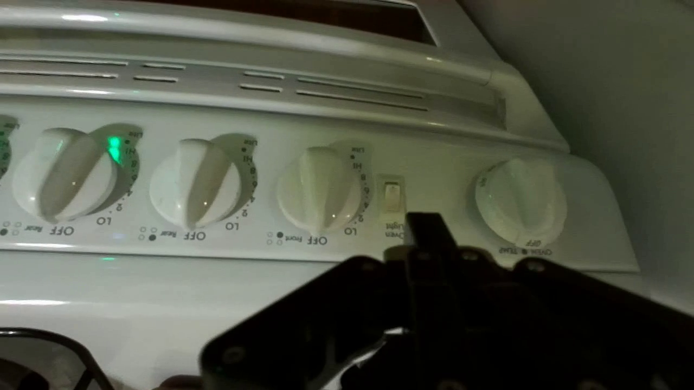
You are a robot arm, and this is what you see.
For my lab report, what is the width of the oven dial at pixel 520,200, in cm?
5.0 centimeters

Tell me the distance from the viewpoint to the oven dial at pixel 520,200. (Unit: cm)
24.3 centimeters

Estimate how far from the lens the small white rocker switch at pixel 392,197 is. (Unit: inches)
10.0 inches

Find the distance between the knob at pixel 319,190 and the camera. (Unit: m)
0.223 meters

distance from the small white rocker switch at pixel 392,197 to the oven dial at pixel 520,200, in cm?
7.8 centimeters

